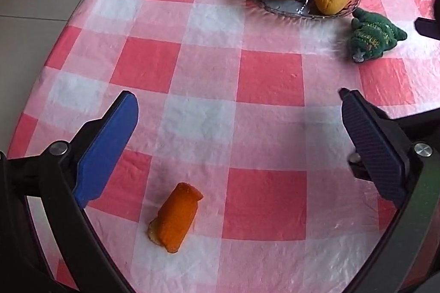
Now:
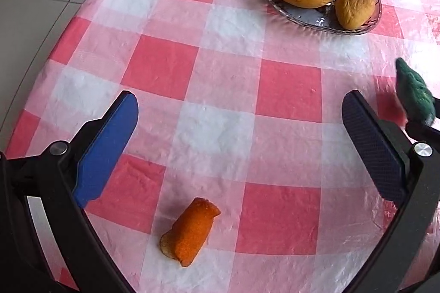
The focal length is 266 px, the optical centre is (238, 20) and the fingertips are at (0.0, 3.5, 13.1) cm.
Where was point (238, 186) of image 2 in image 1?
[221, 172]
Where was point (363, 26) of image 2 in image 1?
[343, 11]
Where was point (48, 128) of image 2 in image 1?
[45, 128]
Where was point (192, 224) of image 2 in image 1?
[175, 209]
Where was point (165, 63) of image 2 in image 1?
[151, 60]
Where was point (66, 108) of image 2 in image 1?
[62, 108]
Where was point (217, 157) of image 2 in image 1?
[201, 144]
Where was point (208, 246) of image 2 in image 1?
[195, 233]
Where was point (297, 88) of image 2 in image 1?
[278, 74]
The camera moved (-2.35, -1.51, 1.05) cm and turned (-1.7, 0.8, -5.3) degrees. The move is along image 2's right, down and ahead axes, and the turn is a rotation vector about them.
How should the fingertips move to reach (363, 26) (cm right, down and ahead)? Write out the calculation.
In image 1: (343, 11)
Lens distortion: too large to triangulate
Depth ~ 26.4 cm
Right of the camera ~ 13.5 cm
Down from the camera ~ 0.7 cm
From the fingertips = (right, down, depth) - fingertips = (13.5, 0.7, 26.4) - (0.0, 3.5, 13.1) = (13.5, -2.8, 13.3) cm
Between the fingers? no
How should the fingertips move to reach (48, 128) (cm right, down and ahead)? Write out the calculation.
In image 1: (45, 128)
Lens distortion: too large to triangulate
Depth ~ 16.1 cm
Right of the camera ~ -15.5 cm
Down from the camera ~ 8.8 cm
From the fingertips = (right, down, depth) - fingertips = (-15.5, 8.8, 16.1) - (0.0, 3.5, 13.1) = (-15.5, 5.3, 3.0) cm
Between the fingers? no
